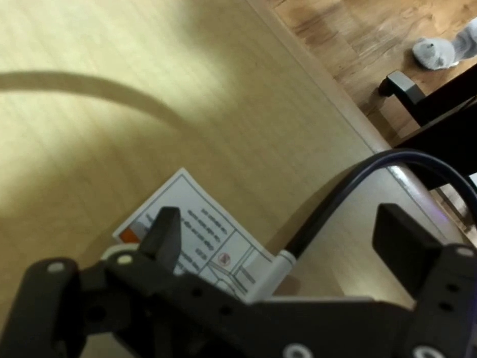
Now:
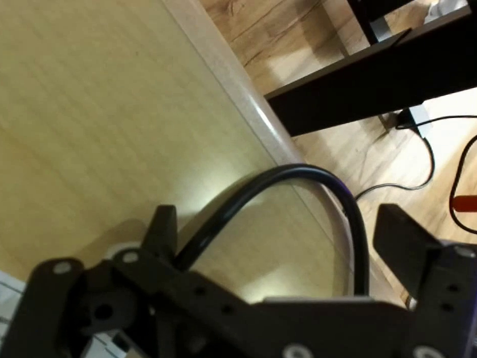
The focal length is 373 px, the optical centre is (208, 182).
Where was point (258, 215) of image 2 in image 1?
[365, 195]
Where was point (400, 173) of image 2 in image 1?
out of view
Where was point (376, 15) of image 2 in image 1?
[434, 115]
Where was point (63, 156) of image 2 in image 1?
[205, 128]
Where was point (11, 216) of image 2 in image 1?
[169, 165]
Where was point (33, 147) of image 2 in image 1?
[185, 118]
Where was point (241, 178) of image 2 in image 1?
[346, 162]
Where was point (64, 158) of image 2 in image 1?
[206, 129]
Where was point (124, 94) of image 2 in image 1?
[249, 90]
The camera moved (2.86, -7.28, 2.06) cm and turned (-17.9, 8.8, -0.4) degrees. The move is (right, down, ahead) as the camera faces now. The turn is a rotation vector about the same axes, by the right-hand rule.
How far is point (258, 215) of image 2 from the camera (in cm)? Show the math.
Same point in image 1: (365, 195)
Lens distortion: small
Without the rotation = (365, 195) rotated by (17.9, -8.8, 0.4) degrees = (306, 79)
Disparity in y = 79 - 215 = -136 px
Pixels from centre = 79 - 182 = -103 px
Depth = (focal length * move down - pixels from centre * move ahead) / disparity = (373 * (-7.28) - (-103) * 2.06) / (-136) = (-2715.44 - (-212.18)) / (-136) = -2503.26 / (-136) = 18.4 cm
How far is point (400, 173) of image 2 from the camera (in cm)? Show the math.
Same point in image 1: out of view, so can't triangulate
Estimated depth ≈ 142.4 cm
